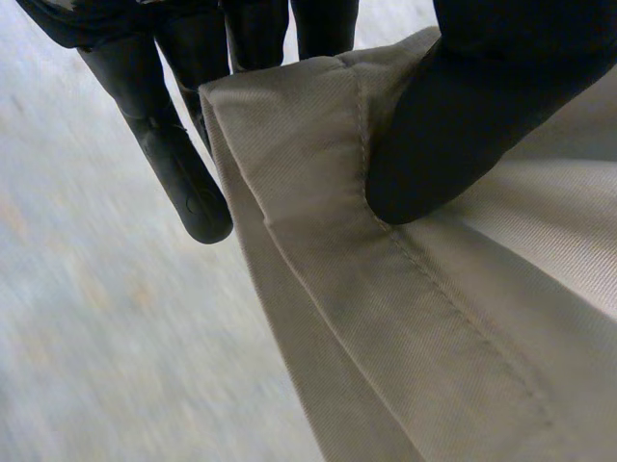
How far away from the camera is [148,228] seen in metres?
0.568

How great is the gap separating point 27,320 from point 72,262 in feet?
0.305

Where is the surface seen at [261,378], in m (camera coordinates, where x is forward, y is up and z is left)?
(0.567, -0.217, 0.072)

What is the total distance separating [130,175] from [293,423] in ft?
1.474

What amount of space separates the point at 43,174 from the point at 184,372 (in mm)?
355

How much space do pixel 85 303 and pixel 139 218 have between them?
0.142m

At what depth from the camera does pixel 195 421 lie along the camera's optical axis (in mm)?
535

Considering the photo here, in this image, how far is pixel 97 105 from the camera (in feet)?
1.914

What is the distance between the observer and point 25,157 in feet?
1.789

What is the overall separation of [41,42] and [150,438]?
0.616 meters

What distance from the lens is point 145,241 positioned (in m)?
0.563

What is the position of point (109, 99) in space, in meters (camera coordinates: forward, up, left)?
(0.589, 0.212, 0.314)

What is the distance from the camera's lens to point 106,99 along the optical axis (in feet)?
1.928

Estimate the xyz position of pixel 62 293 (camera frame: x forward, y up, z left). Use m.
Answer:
(0.525, -0.082, 0.346)

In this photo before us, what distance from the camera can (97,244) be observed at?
54.7 centimetres

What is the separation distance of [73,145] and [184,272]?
0.254 meters

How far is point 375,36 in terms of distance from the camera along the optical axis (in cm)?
73.0

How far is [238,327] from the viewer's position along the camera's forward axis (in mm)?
572
